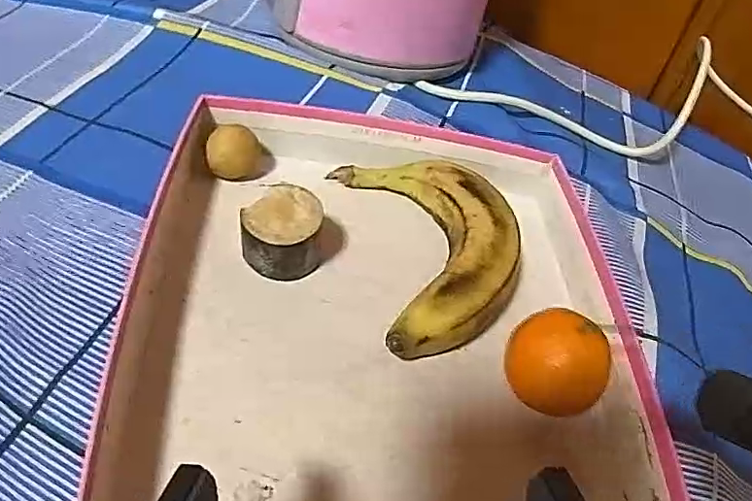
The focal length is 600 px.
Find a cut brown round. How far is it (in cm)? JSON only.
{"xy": [283, 232], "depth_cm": 22.3}
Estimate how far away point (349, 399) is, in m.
0.21
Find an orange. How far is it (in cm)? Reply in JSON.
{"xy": [557, 361], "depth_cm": 20.5}
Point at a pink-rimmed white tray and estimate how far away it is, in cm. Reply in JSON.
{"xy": [336, 476], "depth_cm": 18.9}
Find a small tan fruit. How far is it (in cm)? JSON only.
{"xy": [231, 150], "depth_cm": 25.6}
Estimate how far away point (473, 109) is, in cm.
36.0
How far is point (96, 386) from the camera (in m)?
0.19
